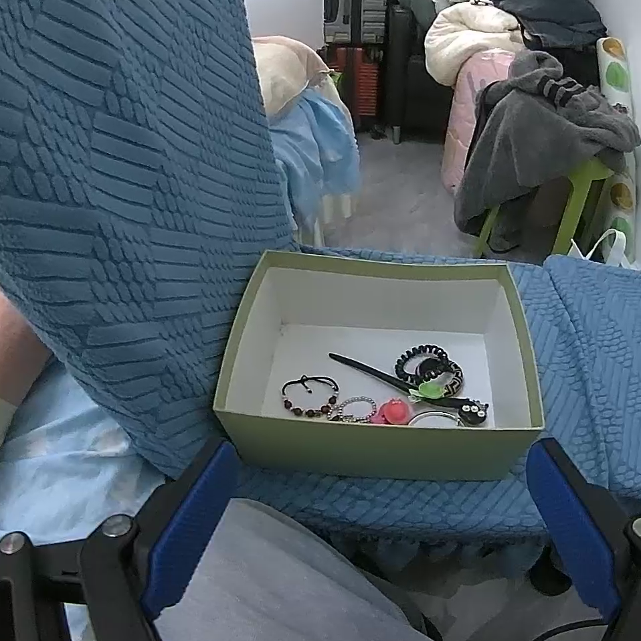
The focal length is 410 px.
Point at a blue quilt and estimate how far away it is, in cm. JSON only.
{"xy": [116, 45], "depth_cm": 15.3}
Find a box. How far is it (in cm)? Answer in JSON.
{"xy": [305, 308], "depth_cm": 44.4}
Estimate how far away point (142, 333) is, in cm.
21.1
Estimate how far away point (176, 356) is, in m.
0.25
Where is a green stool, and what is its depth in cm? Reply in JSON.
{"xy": [591, 172], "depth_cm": 81.6}
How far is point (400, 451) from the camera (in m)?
0.30
